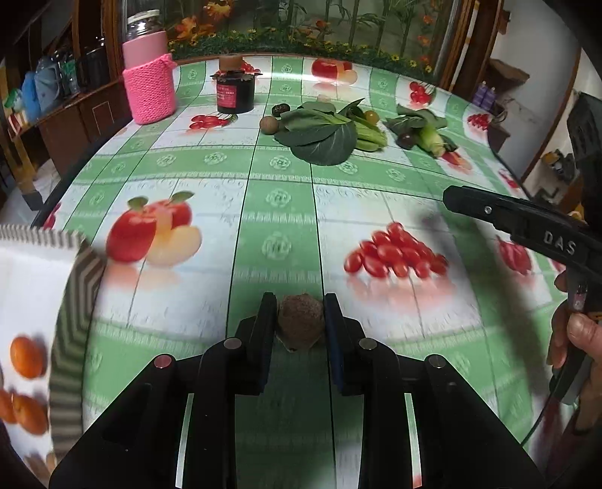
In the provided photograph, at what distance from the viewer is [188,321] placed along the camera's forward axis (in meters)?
0.123

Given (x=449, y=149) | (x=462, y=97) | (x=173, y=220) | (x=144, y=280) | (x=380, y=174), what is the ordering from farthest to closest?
1. (x=462, y=97)
2. (x=449, y=149)
3. (x=380, y=174)
4. (x=173, y=220)
5. (x=144, y=280)

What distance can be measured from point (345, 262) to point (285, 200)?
7.2 centimetres

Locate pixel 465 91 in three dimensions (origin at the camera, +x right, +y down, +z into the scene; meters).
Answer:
(1.081, -0.994, 0.949)

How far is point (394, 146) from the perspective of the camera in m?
0.285

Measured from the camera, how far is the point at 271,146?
0.238 meters

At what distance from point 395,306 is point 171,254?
15.9cm

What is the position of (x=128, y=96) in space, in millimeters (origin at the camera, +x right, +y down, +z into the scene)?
(-257, -225, 224)

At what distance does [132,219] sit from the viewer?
0.161 metres

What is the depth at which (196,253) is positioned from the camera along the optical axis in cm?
15.0

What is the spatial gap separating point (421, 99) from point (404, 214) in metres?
0.382

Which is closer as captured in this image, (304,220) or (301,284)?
(301,284)

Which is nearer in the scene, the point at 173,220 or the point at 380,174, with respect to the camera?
the point at 173,220

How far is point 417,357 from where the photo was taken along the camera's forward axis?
0.403 ft

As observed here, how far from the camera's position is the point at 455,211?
0.138 m

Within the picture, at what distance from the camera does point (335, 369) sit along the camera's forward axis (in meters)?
0.077

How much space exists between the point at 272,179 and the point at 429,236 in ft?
0.498

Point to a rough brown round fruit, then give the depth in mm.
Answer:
(300, 324), 103 mm

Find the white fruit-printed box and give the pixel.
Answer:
[34,320]

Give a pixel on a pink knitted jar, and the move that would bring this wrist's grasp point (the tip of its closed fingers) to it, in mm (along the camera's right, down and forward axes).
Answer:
(149, 81), offset (-207, -265, 82)

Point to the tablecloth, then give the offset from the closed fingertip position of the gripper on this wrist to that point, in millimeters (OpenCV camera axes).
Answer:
[278,196], offset (-16, -77, 62)
